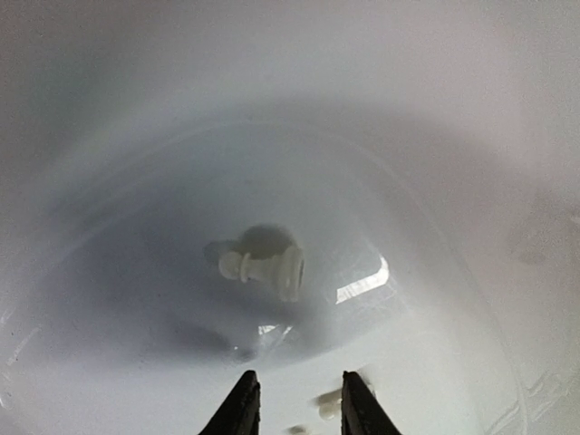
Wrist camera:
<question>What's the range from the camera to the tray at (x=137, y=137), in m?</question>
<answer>0.078 m</answer>
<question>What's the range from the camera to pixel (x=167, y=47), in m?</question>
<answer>0.073 m</answer>
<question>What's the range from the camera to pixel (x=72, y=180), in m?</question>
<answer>0.078 m</answer>
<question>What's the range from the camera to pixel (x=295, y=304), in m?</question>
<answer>0.095 m</answer>
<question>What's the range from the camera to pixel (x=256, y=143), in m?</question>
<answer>0.078 m</answer>
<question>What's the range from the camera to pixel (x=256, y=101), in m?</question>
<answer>0.079 m</answer>
